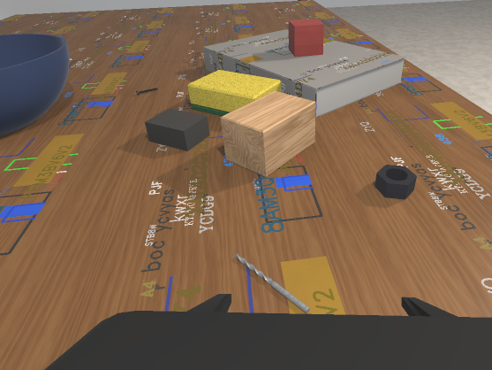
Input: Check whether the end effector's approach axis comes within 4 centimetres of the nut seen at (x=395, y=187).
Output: No
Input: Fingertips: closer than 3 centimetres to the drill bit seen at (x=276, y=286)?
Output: No
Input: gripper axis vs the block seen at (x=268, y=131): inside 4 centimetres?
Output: No
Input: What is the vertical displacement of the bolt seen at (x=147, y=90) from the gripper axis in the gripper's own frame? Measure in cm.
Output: up by 15.1
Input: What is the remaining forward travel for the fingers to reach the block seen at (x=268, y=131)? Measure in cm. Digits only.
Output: 11.9
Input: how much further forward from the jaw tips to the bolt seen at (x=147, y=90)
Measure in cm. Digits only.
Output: 30.2
